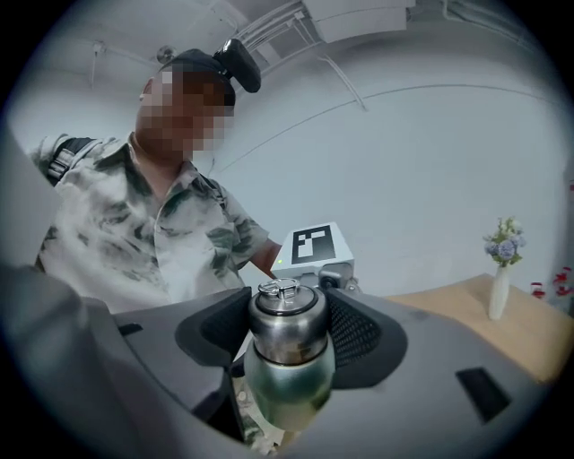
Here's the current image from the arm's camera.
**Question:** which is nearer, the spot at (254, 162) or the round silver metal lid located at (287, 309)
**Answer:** The round silver metal lid located at (287, 309).

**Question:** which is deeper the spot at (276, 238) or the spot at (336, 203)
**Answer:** The spot at (276, 238).

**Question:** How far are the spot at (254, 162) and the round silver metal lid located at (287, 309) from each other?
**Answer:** 1424 millimetres.

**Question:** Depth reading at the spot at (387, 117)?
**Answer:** 702 millimetres.

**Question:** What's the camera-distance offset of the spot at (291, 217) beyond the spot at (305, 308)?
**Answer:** 1010 millimetres.

